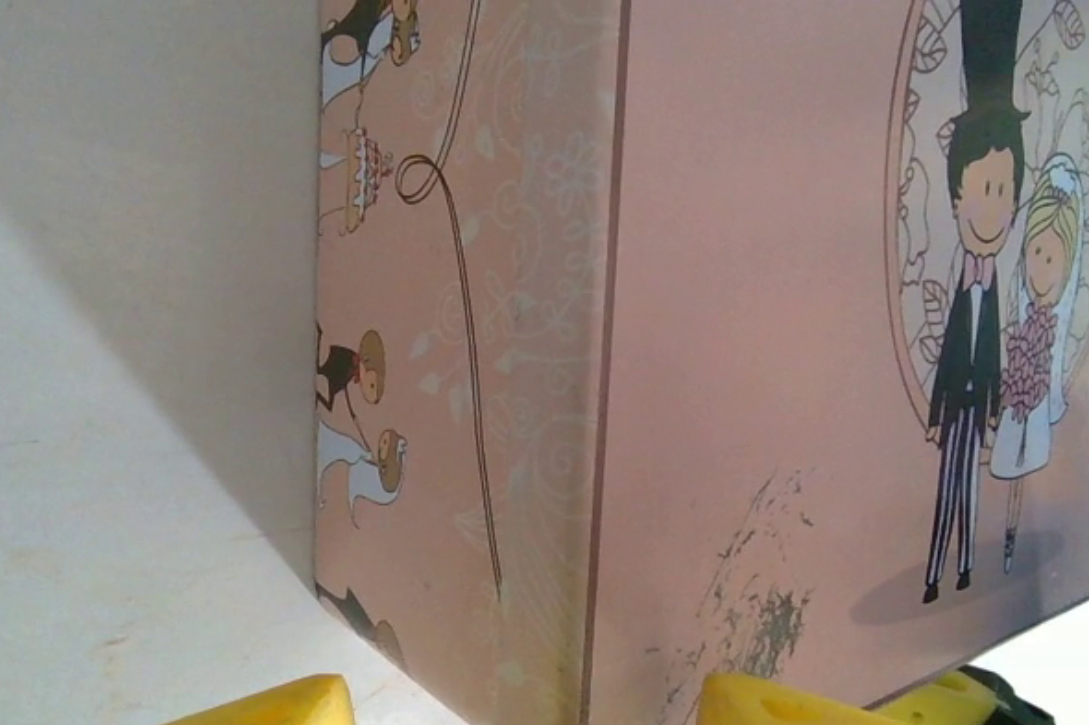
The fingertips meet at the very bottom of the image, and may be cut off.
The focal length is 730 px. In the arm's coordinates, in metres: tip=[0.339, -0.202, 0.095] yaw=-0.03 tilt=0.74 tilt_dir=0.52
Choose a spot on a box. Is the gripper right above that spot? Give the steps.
Box: pixel (709, 296)
Spot straight below the gripper: (525, 707)
Error right in the picture ≈ 0.022 m
Error up in the picture ≈ 0.052 m
Picture right, in the arm's axes = (cos(yaw), sin(yaw)) = (cos(-0.03), sin(-0.03)) = (1.000, -0.030)
Picture up, in the arm's axes = (-sin(yaw), cos(yaw)) = (0.030, 1.000)
Move = error right * picture right + error up * picture up = 0.022 * (1.000, -0.030) + 0.052 * (0.030, 1.000) = (0.024, 0.051) m
New position = tip + move = (0.339, -0.202) + (0.024, 0.051) = (0.363, -0.151) m
Distance to move = sqrt(0.024^2 + 0.051^2) = 0.056 m
Lined up (within 0.02 m)? 0.056 >= 0.02, so no
